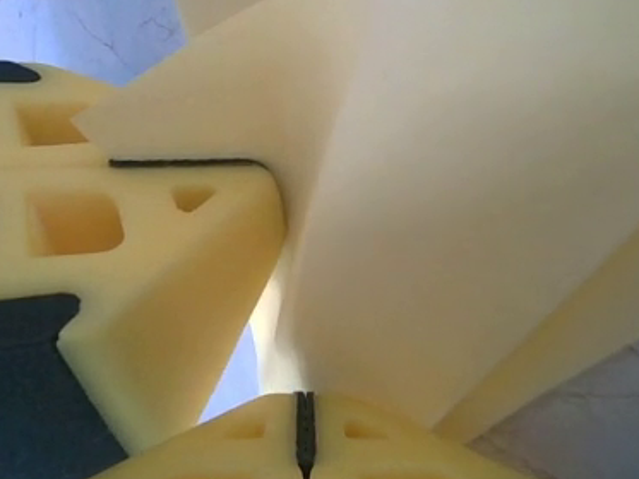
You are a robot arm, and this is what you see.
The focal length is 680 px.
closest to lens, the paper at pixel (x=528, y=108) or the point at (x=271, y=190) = paper at pixel (x=528, y=108)
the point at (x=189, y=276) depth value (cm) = 7.6
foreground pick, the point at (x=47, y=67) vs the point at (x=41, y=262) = point at (x=41, y=262)
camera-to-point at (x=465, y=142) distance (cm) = 6.4
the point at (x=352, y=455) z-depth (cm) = 7.4
